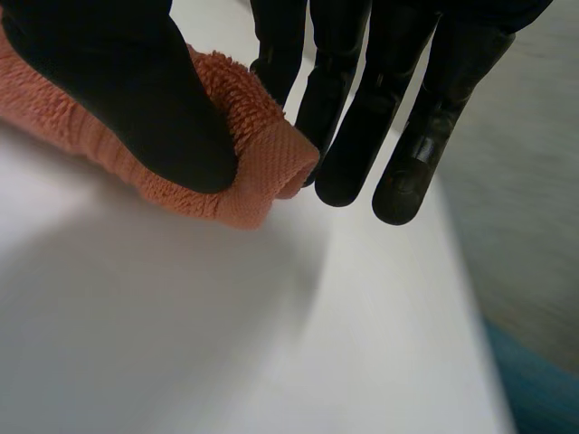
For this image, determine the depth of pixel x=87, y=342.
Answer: 10.9 centimeters
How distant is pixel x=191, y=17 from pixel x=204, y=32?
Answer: 2.3 centimeters
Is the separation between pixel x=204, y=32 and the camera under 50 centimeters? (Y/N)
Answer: Y
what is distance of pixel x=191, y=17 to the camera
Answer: 37.6 centimeters
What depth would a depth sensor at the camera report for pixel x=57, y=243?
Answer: 12.2 centimeters
